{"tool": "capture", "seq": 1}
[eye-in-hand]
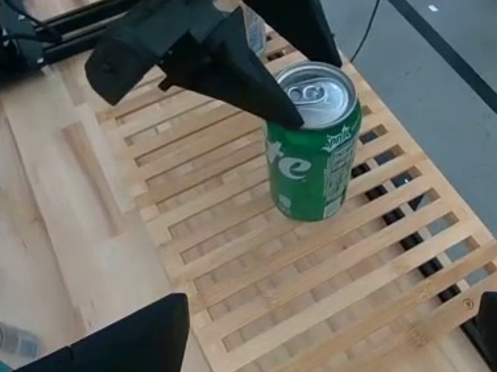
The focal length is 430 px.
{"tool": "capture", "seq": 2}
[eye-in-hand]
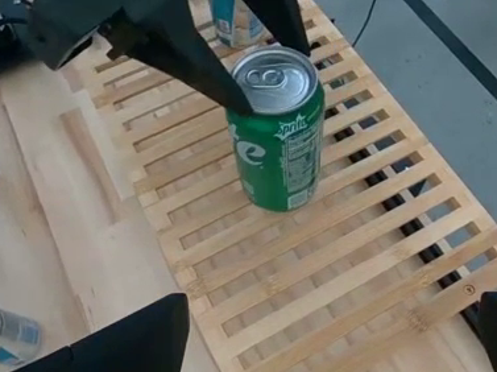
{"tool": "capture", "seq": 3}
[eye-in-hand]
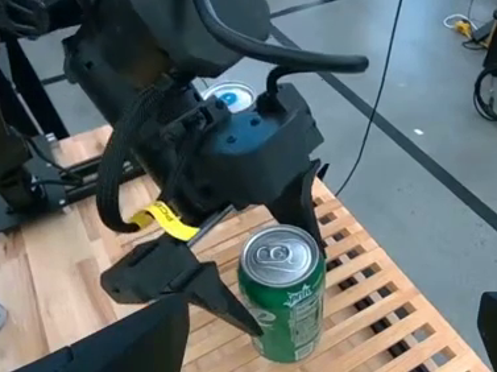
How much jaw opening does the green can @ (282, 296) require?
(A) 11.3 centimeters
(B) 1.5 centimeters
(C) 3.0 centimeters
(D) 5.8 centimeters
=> (D) 5.8 centimeters
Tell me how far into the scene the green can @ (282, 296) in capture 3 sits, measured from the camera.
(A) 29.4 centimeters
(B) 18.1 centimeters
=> (A) 29.4 centimeters
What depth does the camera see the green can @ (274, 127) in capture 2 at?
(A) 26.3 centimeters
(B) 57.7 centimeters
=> (A) 26.3 centimeters
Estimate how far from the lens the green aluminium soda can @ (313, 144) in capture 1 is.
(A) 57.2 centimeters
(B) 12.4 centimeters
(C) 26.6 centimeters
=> (C) 26.6 centimeters
